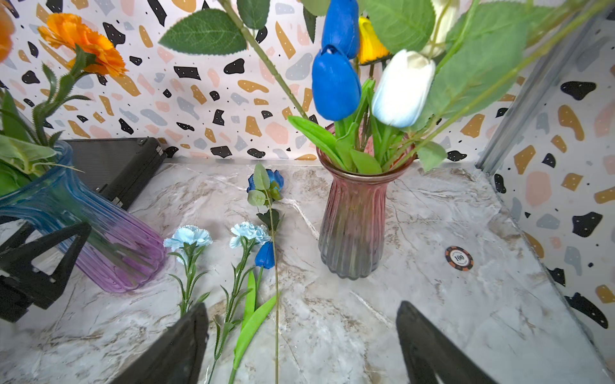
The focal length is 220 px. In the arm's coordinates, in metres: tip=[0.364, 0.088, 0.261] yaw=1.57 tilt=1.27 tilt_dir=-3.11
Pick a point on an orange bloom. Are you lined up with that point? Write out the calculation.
Orange bloom: at (69, 32)
Going straight down, the gripper lands: below the image
Error right in the image ≈ -0.237 m
Error up in the image ≈ 0.226 m
Image right, in the arm's axes = (cos(yaw), sin(yaw)) = (cos(1.57), sin(1.57)) = (0.001, 1.000)
Image up, in the arm's axes = (-sin(yaw), cos(yaw)) = (-1.000, 0.001)
Move = error right × image right + error up × image up = -0.237 × (0.001, 1.000) + 0.226 × (-1.000, 0.001) = (-0.226, -0.237) m
New position = tip + move = (0.364, 0.088) + (-0.226, -0.237) = (0.138, -0.149) m
Distance to move = √((-0.226)² + (-0.237)²) = 0.327 m
Lined up (within 0.02 m)? 0.327 ≥ 0.02, so no
